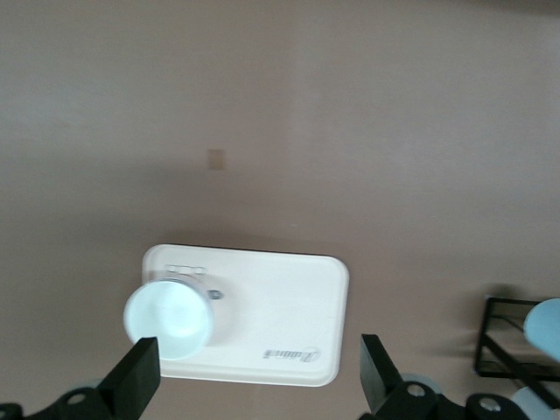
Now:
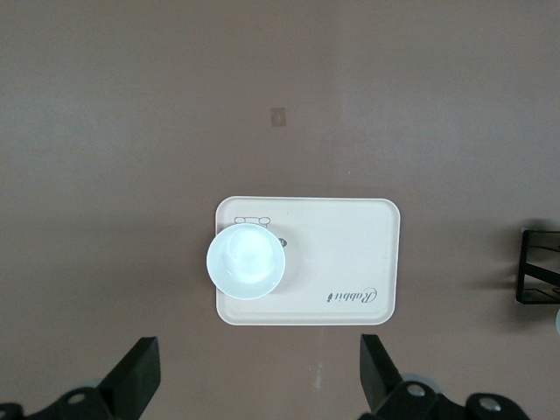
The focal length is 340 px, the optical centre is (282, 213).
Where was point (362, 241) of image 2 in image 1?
[306, 299]
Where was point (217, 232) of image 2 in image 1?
[144, 281]
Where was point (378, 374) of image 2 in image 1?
on the gripper
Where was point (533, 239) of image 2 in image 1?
[496, 308]
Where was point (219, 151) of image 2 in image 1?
[150, 194]
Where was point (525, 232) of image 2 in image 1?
[489, 299]
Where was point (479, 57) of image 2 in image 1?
[452, 102]
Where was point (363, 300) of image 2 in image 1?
[304, 359]
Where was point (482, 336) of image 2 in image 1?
hidden
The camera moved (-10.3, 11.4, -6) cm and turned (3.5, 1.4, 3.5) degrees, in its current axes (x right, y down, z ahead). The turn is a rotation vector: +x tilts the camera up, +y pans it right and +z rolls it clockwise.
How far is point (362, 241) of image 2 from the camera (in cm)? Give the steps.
In image 1: (306, 299)
Lens distortion: small
Without the rotation = (306, 299) rotated by (-3.5, -1.4, -3.5) degrees = (304, 320)
Disparity in y = 320 - 241 = 79 px
Pixels from centre = 320 - 213 = 107 px
Depth = (focal length * move down - pixels from centre * move ahead) / disparity = (340 * 11.4 - 107 * (-6)) / 79 = (3876 - (-642)) / 79 = 4518 / 79 = 57.2 cm
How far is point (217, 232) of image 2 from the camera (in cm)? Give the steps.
In image 1: (144, 281)
Lens distortion: small
Without the rotation = (144, 281) rotated by (-3.5, -1.4, -3.5) degrees = (137, 313)
Disparity in y = 313 - 232 = 81 px
Pixels from centre = 313 - 213 = 100 px
Depth = (focal length * move down - pixels from centre * move ahead) / disparity = (340 * 11.4 - 100 * (-6)) / 81 = (3876 - (-600)) / 81 = 4476 / 81 = 55.3 cm
